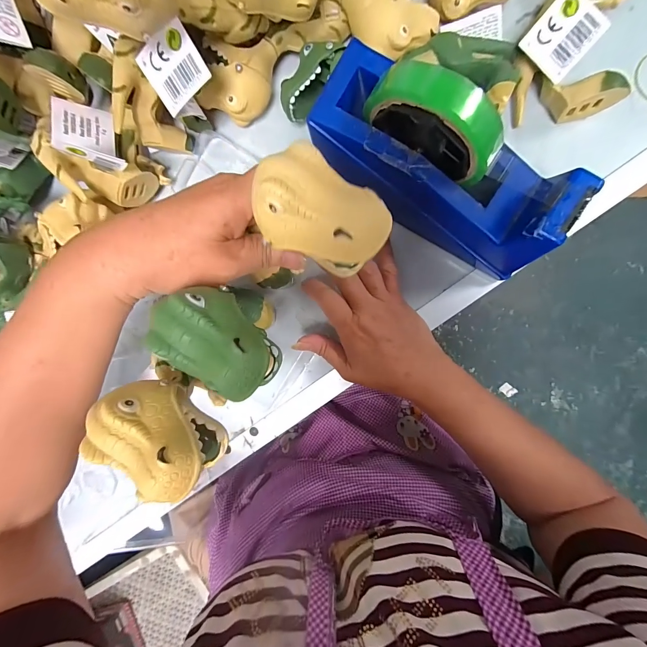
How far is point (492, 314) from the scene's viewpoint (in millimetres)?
929

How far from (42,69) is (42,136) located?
49 mm

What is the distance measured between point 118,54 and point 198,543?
565 millimetres

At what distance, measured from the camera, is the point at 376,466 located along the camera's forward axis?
363 mm

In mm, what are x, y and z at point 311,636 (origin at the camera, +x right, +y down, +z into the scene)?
(-7, 191, 190)

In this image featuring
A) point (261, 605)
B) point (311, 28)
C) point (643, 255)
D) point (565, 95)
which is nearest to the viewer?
point (261, 605)

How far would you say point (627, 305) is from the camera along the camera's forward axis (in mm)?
905

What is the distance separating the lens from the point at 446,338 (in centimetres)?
93.9

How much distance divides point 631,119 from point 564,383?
2.790 feet

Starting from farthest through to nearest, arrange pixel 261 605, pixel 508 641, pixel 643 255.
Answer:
pixel 643 255 > pixel 261 605 > pixel 508 641

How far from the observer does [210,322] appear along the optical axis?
0.153 metres

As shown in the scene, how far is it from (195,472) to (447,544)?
0.613ft

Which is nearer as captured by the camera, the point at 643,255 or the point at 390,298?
the point at 390,298

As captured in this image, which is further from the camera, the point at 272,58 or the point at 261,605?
the point at 272,58

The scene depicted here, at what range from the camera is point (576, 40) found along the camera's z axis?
247 millimetres

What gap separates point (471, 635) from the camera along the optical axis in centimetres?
17.1

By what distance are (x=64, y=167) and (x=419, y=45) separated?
32.9cm

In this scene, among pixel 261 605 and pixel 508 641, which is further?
pixel 261 605

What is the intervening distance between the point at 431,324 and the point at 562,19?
0.860 feet

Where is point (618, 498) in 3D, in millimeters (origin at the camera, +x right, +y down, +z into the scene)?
(251, 149, 265)

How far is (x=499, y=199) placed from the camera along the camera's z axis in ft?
0.755

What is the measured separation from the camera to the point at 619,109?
10.83 inches

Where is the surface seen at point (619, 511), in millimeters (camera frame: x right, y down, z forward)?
(242, 154, 255)
